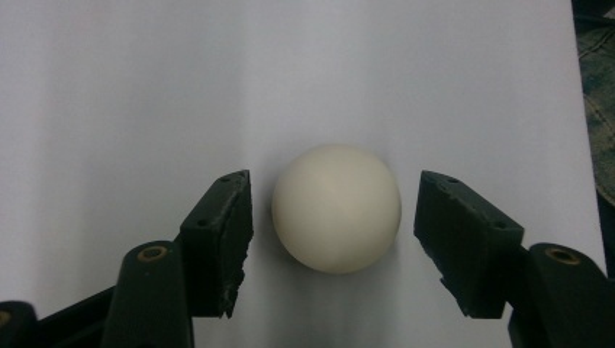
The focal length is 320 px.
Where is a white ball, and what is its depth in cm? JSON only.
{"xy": [335, 206], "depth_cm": 8.2}
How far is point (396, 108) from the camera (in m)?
0.127
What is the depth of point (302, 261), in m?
0.097
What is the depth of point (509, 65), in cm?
13.2
